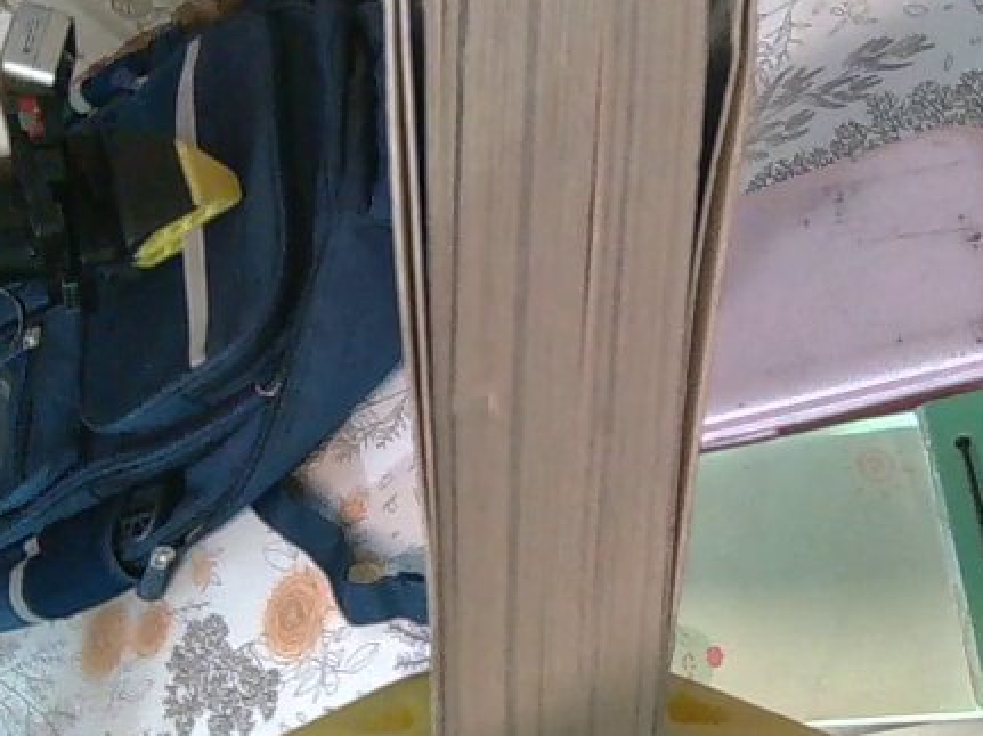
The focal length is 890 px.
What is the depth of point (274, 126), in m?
0.44
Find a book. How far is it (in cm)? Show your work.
Pixel: (863, 589)
Edges: (814, 430), (882, 723)
Apparent size = sqrt((882 - 814)^2 + (723 - 430)^2) = 301 px
Physical size ≈ 9.0 cm
Depth = focal length * physical size / apparent size = 890 * 9.0 / 301 = 26.6 cm
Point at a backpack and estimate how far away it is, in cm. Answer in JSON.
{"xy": [71, 445], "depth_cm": 46.3}
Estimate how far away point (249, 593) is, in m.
0.43
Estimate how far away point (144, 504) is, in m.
0.45
